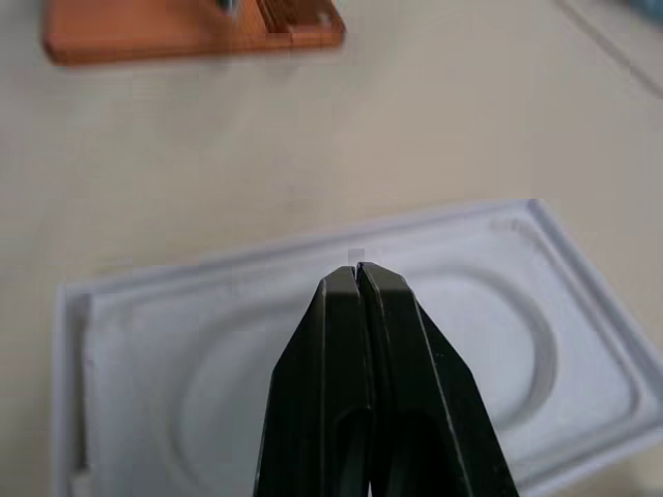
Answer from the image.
[request] What is the distance between the camera and pixel x=471, y=417, in cm?
[reply] 5.7 centimeters.
[request] Identify the one closer to the camera: pixel x=189, y=380 or pixel x=325, y=296.
[reply] Pixel x=325, y=296.
[request] From the camera, how far is pixel x=521, y=380, in cm?
[reply] 12.7 centimeters.
[request] Is it pixel x=345, y=46 or pixel x=427, y=373 that's farther from the camera?
[reply] Pixel x=345, y=46.
[request] Determine the distance from pixel x=471, y=417 to pixel x=626, y=340. Use cm.
[reply] 11.7 centimeters.
[request] Estimate the camera's range to pixel x=626, y=340. Use cm.
[reply] 13.9 centimeters.
